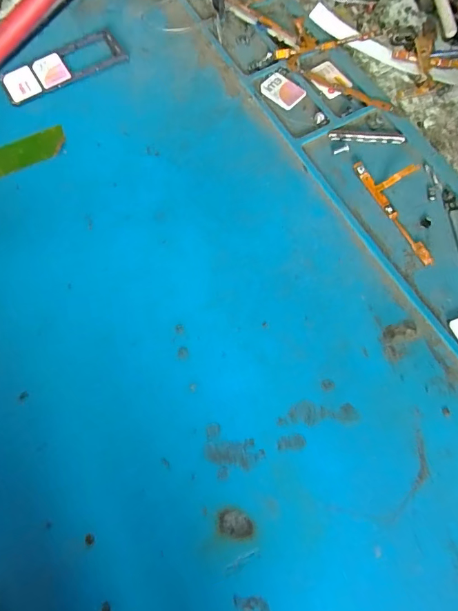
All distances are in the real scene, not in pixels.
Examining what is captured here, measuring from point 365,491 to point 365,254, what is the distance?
55 millimetres

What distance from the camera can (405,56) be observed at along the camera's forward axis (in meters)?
0.120

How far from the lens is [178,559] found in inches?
3.01

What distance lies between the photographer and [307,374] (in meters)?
0.089

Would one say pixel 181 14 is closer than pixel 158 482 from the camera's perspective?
No

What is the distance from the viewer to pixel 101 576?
76 millimetres

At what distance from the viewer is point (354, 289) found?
95 millimetres

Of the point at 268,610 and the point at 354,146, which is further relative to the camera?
the point at 354,146

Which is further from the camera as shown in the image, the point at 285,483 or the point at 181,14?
the point at 181,14

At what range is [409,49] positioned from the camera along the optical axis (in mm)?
121

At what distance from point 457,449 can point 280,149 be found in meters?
0.085

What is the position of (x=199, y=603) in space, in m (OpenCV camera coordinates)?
(-0.006, 0.057, 0.074)

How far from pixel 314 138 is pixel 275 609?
0.367ft

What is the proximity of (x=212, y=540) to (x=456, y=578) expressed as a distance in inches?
1.86

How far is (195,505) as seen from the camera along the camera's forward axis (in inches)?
3.14

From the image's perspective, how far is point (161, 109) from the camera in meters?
0.115

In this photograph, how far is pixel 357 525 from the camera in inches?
3.07

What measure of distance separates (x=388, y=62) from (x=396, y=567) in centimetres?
13.5

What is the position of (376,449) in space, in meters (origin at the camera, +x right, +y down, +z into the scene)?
(0.031, 0.030, 0.082)

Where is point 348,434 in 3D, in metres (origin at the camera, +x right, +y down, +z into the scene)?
(0.026, 0.028, 0.084)

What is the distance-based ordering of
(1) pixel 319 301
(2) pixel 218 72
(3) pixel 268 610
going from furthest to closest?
1. (2) pixel 218 72
2. (1) pixel 319 301
3. (3) pixel 268 610

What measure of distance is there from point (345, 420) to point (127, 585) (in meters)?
0.054

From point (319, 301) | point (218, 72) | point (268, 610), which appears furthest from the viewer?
point (218, 72)
